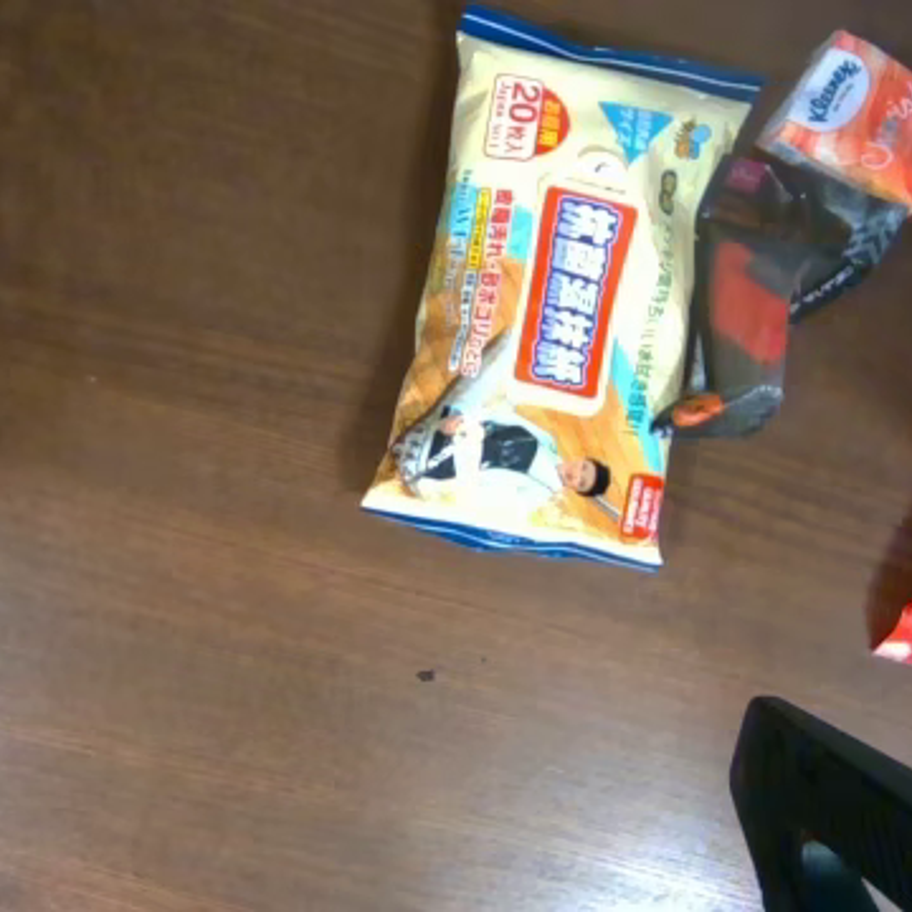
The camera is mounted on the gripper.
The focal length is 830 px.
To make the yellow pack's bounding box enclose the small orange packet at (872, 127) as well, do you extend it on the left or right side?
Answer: right
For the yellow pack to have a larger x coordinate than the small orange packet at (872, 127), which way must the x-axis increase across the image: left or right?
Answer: left
